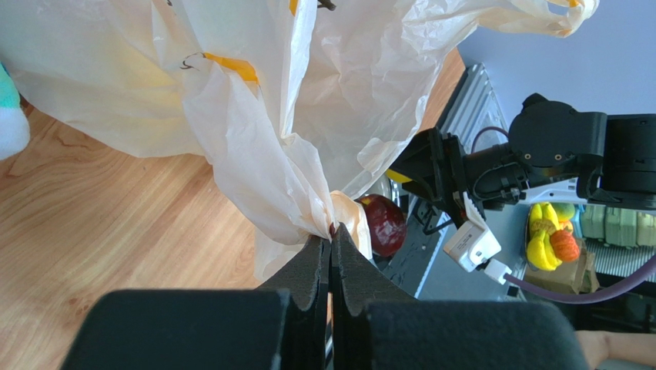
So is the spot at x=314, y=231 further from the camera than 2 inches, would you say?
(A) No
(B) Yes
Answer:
(B)
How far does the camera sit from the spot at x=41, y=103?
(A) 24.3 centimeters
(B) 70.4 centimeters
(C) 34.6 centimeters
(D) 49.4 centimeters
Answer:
(A)
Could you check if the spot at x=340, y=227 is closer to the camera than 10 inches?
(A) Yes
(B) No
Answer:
(A)
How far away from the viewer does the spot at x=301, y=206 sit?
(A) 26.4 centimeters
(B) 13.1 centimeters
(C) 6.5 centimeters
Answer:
(B)
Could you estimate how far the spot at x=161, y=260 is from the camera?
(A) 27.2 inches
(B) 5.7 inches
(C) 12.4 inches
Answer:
(C)
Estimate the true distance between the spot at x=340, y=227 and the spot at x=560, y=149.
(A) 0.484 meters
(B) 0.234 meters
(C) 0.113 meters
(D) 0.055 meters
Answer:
(B)
